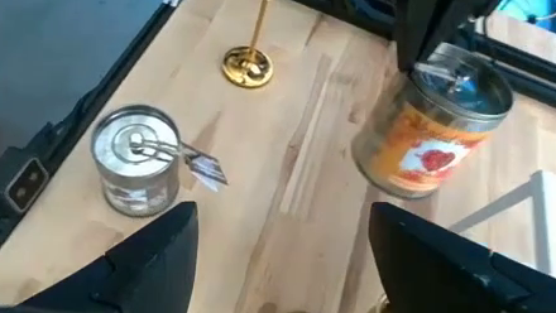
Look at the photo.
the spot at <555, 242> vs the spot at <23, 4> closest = the spot at <555, 242>
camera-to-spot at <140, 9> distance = 165.3 centimeters
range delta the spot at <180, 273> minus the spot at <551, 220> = -24.2 centimeters
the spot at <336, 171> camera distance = 48.9 centimeters
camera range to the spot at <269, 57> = 55.3 centimeters
